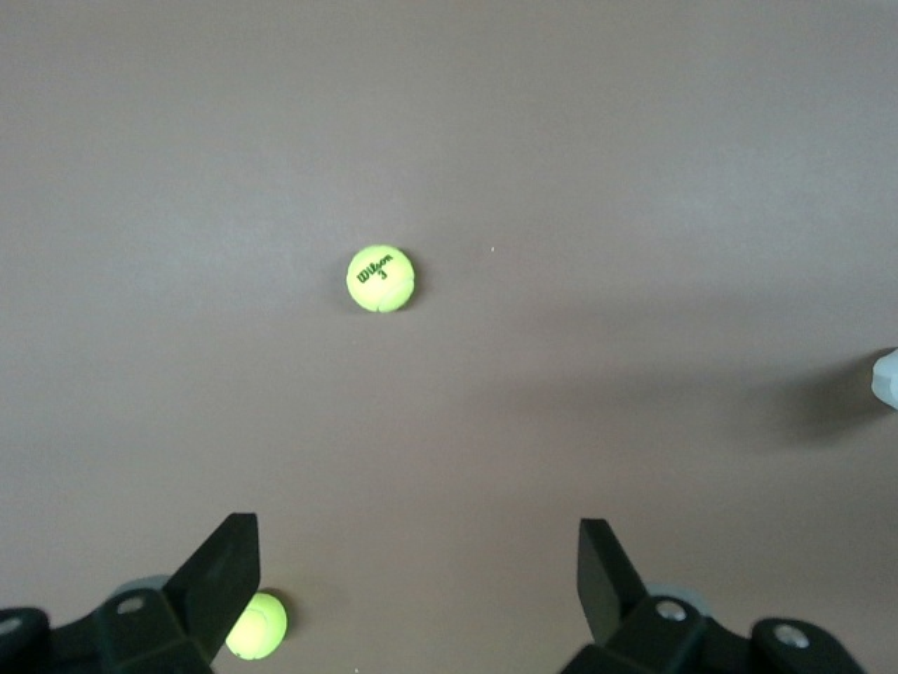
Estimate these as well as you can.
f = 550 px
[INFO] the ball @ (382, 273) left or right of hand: left
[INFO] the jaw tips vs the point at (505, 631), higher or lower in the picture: higher
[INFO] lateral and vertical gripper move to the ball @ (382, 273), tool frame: 2.3 inches left, 3.8 inches up
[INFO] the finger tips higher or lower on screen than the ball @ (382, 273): lower
